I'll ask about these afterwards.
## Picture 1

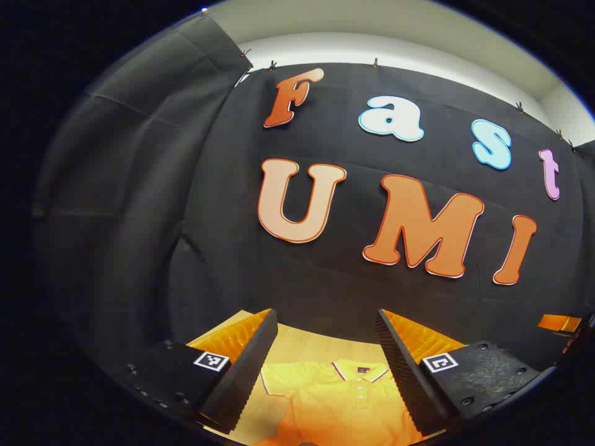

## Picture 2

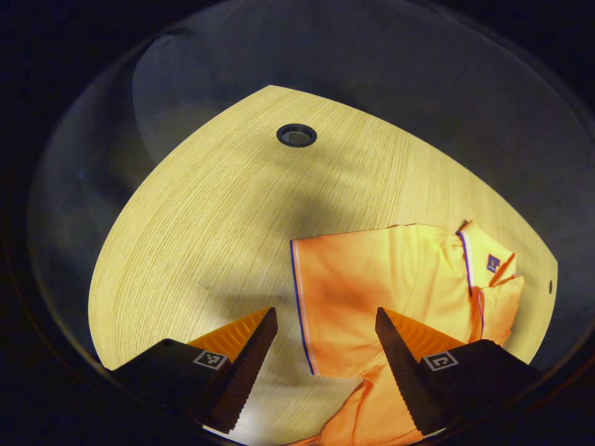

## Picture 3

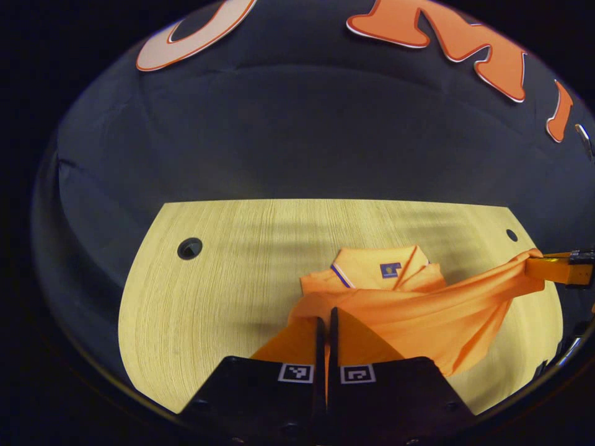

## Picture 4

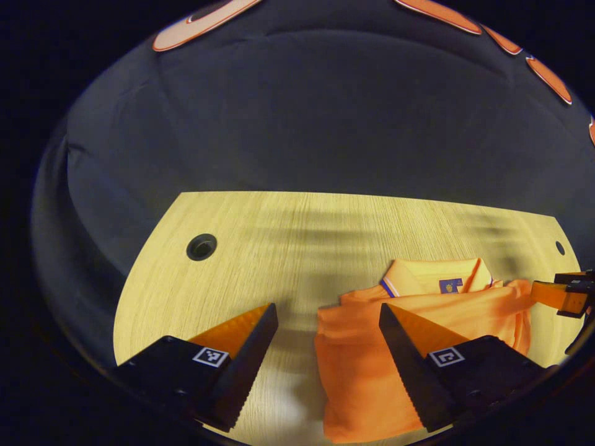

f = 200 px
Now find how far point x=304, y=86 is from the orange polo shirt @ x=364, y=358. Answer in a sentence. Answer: Going straight from the orange polo shirt @ x=364, y=358 to point x=304, y=86 covers 0.379 metres.
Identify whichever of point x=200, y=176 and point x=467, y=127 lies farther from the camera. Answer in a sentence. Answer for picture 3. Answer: In terms of distance to the camera, between point x=200, y=176 and point x=467, y=127 the larger belongs to point x=200, y=176.
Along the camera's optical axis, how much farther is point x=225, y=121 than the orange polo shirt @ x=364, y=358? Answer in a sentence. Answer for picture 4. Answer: The front-to-back separation from the orange polo shirt @ x=364, y=358 back to point x=225, y=121 is 0.114 metres.
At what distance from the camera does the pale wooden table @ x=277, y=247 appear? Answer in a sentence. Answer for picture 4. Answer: The camera sees the pale wooden table @ x=277, y=247 at a depth of 0.289 metres.
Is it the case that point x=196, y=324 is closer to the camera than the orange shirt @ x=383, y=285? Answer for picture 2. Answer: yes
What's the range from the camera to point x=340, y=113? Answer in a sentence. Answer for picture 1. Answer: Point x=340, y=113 lies at roughly 0.653 metres from the camera.
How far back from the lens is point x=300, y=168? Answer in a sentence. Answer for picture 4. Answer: The depth at point x=300, y=168 is 0.330 metres.
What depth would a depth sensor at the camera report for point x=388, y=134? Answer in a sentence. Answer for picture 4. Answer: The distance between the lens and point x=388, y=134 is 0.245 metres.
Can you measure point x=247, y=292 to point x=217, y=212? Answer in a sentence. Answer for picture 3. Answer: In the real scene, point x=247, y=292 and point x=217, y=212 are separated by 0.235 metres, point to point.
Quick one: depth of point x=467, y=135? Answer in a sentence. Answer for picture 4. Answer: The z-distance from the camera to point x=467, y=135 is 0.195 metres.
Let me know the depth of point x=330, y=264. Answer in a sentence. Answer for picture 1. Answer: The distance from the camera to point x=330, y=264 comes out to 0.668 metres.
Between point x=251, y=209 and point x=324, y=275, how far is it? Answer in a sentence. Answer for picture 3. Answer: Point x=324, y=275 and point x=251, y=209 sit about 0.238 metres from each other.
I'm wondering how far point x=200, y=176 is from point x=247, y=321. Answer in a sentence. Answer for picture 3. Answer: Taking depth into account, point x=247, y=321 and point x=200, y=176 are 0.347 metres apart.
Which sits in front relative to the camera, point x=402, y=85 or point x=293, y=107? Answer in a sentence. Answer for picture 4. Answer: Depth-wise, of point x=402, y=85 and point x=293, y=107, the nearer is point x=402, y=85.
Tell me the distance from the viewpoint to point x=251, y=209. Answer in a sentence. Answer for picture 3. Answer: The depth at point x=251, y=209 is 0.442 metres.
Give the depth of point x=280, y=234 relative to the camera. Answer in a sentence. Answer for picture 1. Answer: Seen from the camera, point x=280, y=234 lies at a depth of 0.729 metres.
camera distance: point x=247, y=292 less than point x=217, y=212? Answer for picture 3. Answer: yes
